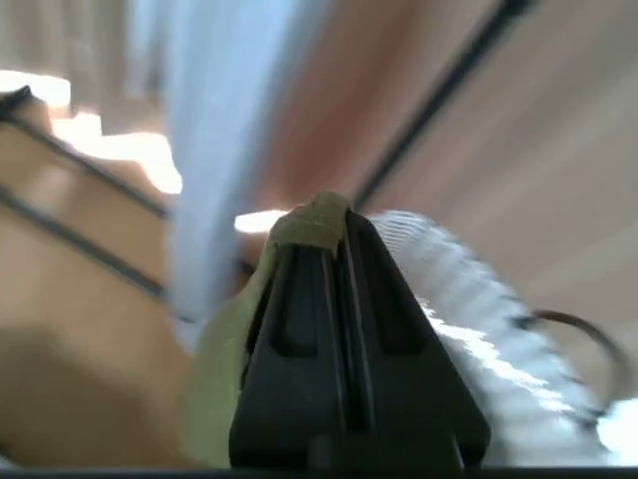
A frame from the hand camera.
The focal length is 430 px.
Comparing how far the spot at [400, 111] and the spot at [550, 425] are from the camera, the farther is the spot at [400, 111].
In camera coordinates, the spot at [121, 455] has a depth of 70 cm.
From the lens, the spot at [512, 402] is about 53 cm away.
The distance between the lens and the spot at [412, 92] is 58 cm.
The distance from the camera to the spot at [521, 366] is 53 cm.
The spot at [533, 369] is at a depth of 53 cm.
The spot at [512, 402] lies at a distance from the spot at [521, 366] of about 5 cm.
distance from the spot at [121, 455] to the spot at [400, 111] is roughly 71 cm
